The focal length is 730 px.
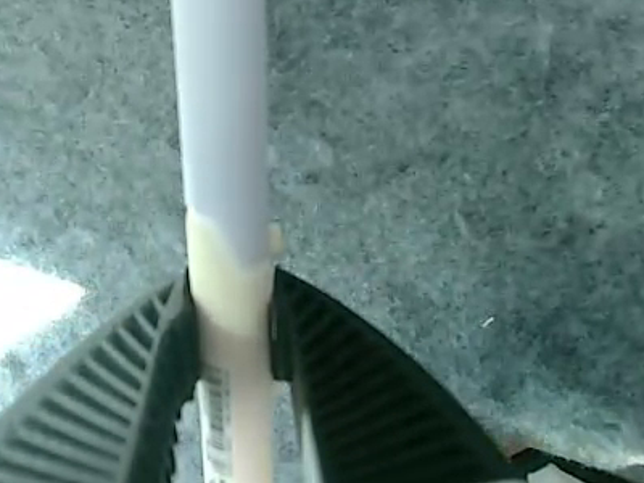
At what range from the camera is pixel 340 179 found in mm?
228

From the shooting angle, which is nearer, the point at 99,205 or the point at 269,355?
the point at 269,355

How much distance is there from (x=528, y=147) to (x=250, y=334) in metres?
0.130

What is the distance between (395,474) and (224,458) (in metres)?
0.060

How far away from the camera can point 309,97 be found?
0.223m

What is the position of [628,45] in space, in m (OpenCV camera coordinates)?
(0.089, -0.057, 0.214)

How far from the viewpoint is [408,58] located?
0.219 m

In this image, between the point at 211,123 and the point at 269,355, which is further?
the point at 269,355

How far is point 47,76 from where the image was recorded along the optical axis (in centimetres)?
22.7

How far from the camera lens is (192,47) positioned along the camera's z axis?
10.2 centimetres

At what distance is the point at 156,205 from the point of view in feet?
0.766

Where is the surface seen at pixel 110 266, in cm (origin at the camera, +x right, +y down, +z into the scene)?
(-7.0, 0.8, 23.9)

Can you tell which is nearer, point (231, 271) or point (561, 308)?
point (231, 271)

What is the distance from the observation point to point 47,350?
24.7cm

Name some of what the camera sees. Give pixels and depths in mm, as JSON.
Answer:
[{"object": "white pen", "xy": [214, 58], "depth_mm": 102}]

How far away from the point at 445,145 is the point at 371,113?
25 millimetres

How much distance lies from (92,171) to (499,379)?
0.485 ft

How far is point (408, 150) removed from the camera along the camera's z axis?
0.225 m
